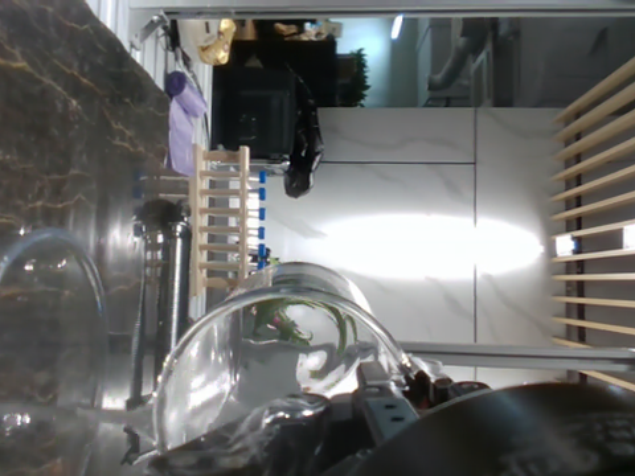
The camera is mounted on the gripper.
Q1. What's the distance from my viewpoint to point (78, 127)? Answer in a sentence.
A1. From where the picture was taken, point (78, 127) is about 0.50 m away.

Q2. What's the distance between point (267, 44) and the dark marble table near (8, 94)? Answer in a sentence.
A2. The estimated distance from the dark marble table near (8, 94) to point (267, 44) is 4.61 m.

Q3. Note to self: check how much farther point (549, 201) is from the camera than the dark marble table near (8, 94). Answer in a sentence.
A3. Along the optical axis, point (549, 201) lies beyond the dark marble table near (8, 94) by 3.66 m.

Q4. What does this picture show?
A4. A sideways view of an indoor space shows a clear container by a gripper, a dark marbled surface, wooden slats and pale tiles with a bright glare.

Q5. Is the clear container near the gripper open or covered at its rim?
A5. Its rim is open, with no lid on it.

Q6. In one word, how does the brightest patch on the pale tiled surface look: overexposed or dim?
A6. Overexposed

